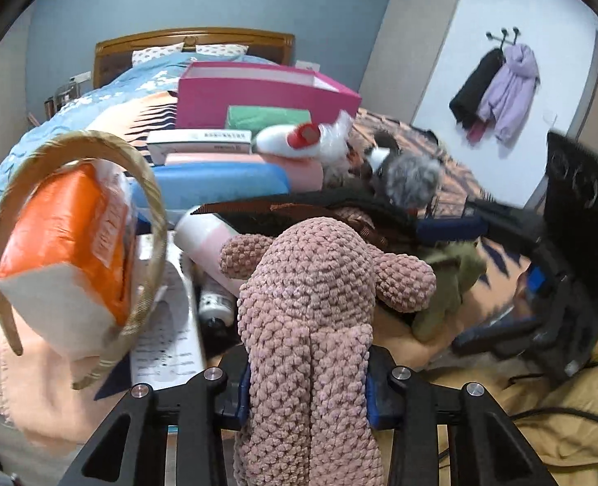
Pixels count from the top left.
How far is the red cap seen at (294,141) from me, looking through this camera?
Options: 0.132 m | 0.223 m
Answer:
0.223 m
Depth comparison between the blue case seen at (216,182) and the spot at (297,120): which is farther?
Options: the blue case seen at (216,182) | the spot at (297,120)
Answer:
the spot at (297,120)
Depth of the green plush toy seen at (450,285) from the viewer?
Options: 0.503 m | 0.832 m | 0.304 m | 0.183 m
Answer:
0.183 m
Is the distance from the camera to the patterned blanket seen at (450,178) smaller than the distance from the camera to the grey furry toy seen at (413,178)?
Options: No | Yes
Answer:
No
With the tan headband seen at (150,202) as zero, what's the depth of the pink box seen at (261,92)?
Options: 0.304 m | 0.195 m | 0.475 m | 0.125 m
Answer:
0.195 m
